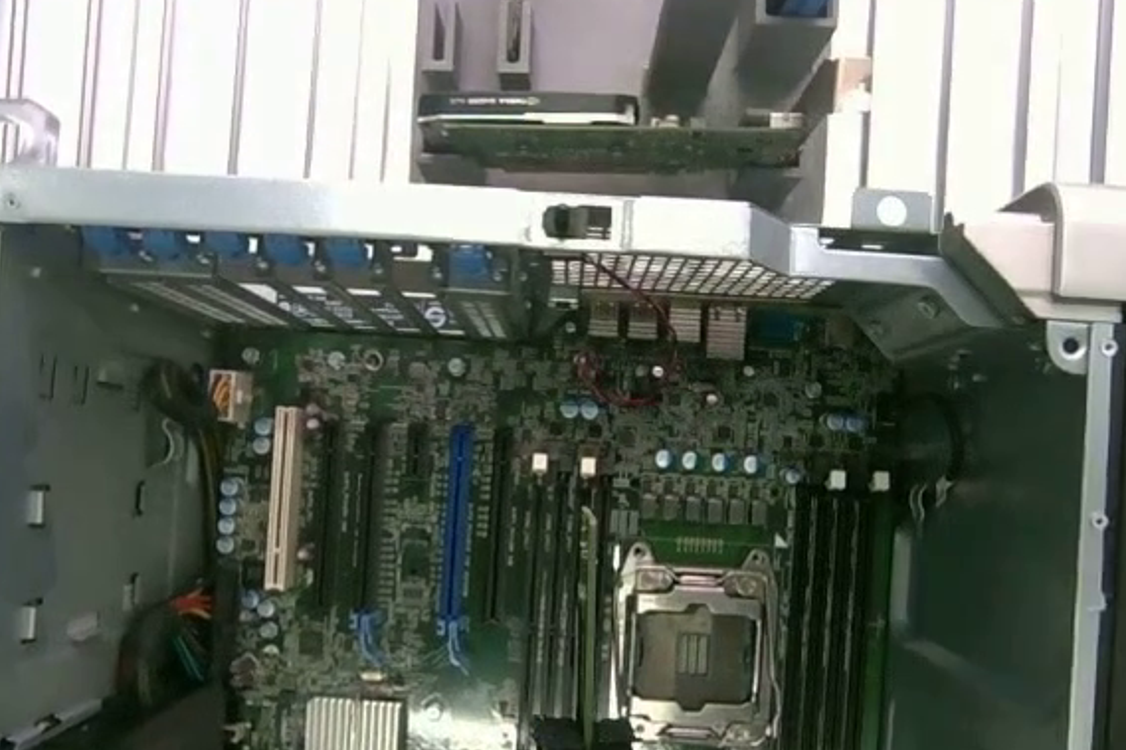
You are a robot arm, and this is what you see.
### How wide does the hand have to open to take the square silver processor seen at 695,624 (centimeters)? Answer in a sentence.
The physical width of the square silver processor seen at 695,624 comes out to 7.3 centimetres.

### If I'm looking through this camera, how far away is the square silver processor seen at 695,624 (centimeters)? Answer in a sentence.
From the viewpoint of this photo, the square silver processor seen at 695,624 is 36.6 centimetres away.

